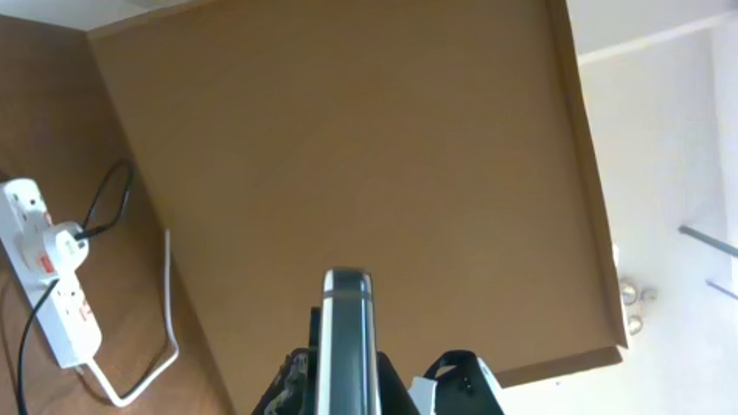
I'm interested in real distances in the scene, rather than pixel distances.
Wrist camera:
| straight-line distance the spot at pixel 717,347 to the spot at pixel 662,334 | 33cm |
| viewer distance to the spot at pixel 66,238 | 50cm |
| depth of the spot at pixel 563,80 | 90cm |
| more remote of the spot at pixel 201,76 and the spot at pixel 645,202 | the spot at pixel 645,202 |
| sensor-to-spot at pixel 717,347 distance | 299cm |
